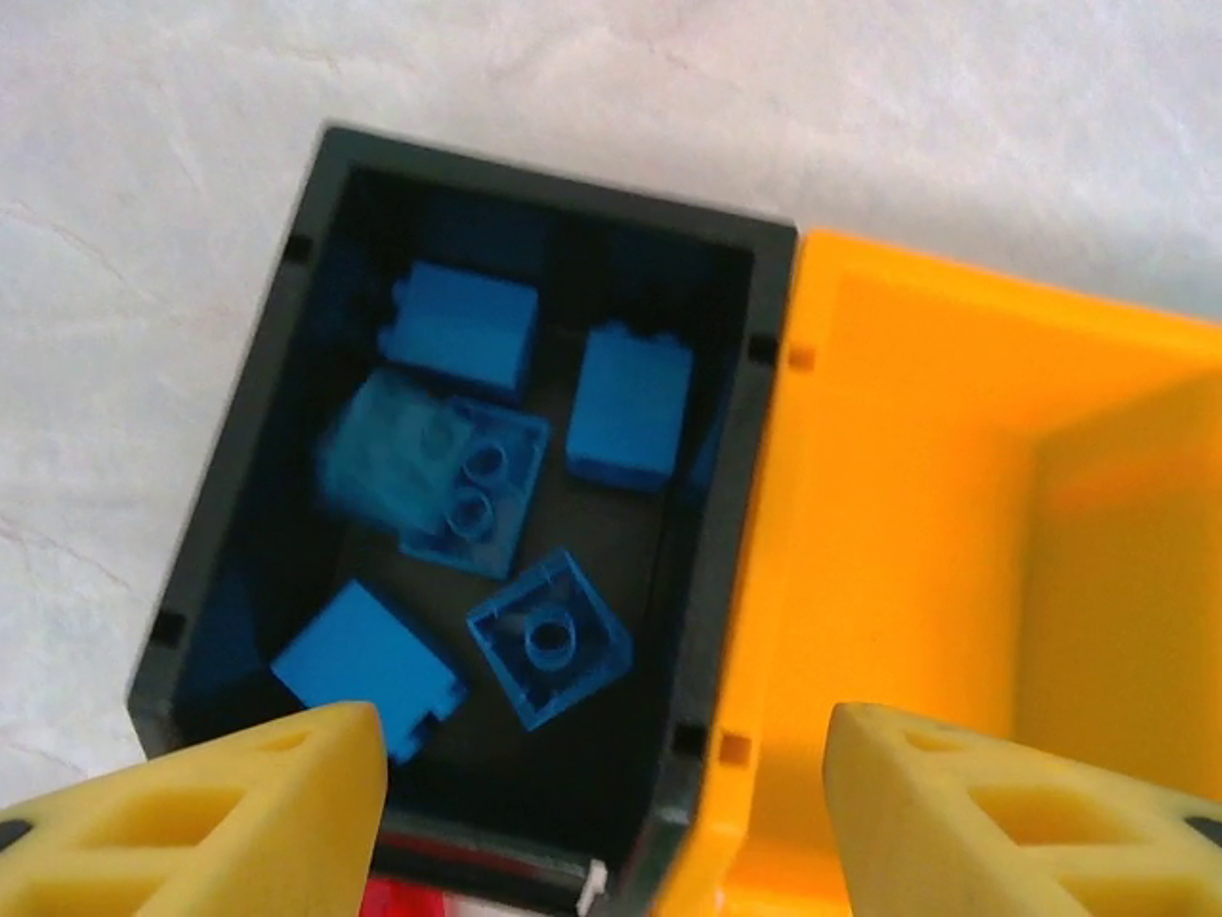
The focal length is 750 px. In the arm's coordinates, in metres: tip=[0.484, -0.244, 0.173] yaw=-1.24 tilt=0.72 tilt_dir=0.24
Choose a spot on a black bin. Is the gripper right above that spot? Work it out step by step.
Black bin: pixel (736, 383)
Spot straight below the gripper: (569, 702)
Error right in the image ≈ 0.036 m
Error up in the image ≈ 0.072 m
Image right, in the arm's axes = (cos(yaw), sin(yaw)) = (cos(-1.24), sin(-1.24)) = (0.325, -0.946)
Image up, in the arm's axes = (-sin(yaw), cos(yaw)) = (0.946, 0.325)
Move = error right × image right + error up × image up = 0.036 × (0.325, -0.946) + 0.072 × (0.946, 0.325) = (0.080, -0.011) m
New position = tip + move = (0.484, -0.244) + (0.080, -0.011) = (0.564, -0.255) m
Length of the move = √(0.080² + (-0.011)²) = 0.081 m
Lined up (within 0.02 m)? 0.081 ≥ 0.02, so no
